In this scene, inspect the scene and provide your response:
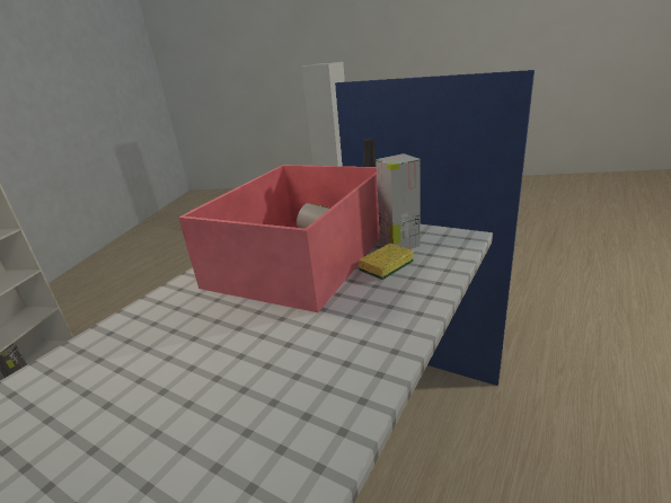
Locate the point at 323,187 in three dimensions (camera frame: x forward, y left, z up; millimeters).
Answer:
(1105, 34, 174)

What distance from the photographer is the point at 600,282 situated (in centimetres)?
223.7

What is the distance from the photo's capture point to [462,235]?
1014mm

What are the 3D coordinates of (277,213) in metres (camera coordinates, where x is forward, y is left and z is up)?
(1.130, 0.160, 0.106)

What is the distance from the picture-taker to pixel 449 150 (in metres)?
1.340

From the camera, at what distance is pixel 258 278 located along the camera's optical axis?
798mm

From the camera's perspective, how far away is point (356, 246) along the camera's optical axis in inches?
35.71

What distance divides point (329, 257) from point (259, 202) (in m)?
0.348

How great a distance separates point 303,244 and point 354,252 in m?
0.213

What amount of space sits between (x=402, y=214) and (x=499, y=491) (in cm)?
96.7

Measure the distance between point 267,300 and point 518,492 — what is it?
1.052 metres

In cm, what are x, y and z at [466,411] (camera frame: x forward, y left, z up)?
(154.8, -50.0, -60.9)

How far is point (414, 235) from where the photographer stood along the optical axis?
96.1cm

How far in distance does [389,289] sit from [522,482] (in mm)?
935

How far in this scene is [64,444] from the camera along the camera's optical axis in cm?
54.5

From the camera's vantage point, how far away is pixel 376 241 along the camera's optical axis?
1018 mm

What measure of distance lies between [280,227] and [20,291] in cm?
167.5

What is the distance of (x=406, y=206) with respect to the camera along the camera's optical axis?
0.922 meters
